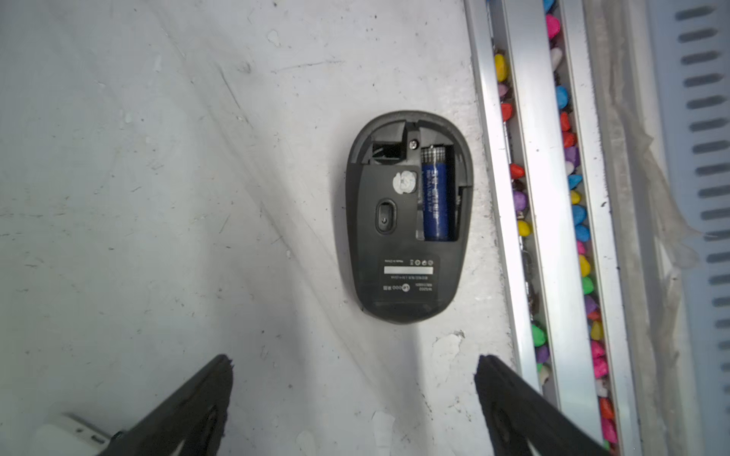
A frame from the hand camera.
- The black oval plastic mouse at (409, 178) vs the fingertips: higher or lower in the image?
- Higher
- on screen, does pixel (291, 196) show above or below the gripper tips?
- Above
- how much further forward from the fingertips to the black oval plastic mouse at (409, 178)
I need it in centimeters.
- About 5.4 centimeters
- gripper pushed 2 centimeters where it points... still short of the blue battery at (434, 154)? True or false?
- True
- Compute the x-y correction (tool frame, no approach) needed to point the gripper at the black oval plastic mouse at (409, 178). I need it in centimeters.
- Right by 2.3 centimeters, then up by 5.2 centimeters
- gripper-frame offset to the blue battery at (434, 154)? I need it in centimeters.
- Right by 3.6 centimeters, then up by 6.1 centimeters, then forward by 6.1 centimeters
